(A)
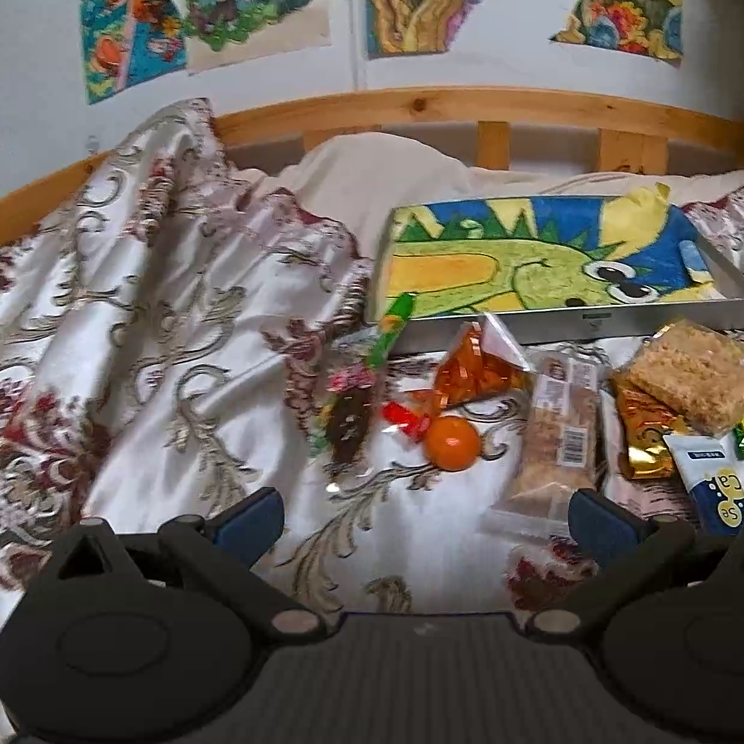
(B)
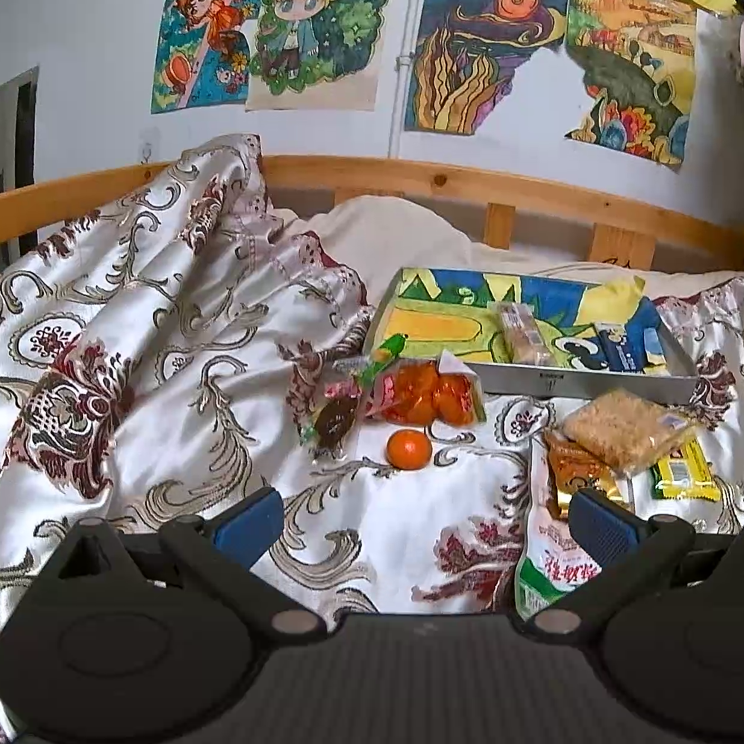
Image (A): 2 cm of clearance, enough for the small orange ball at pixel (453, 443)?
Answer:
no
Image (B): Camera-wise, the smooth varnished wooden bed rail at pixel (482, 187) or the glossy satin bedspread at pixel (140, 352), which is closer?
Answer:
glossy satin bedspread
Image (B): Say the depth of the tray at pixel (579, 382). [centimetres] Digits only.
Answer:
42.1
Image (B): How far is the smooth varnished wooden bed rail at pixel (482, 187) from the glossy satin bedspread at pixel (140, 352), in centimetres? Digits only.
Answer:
57.7
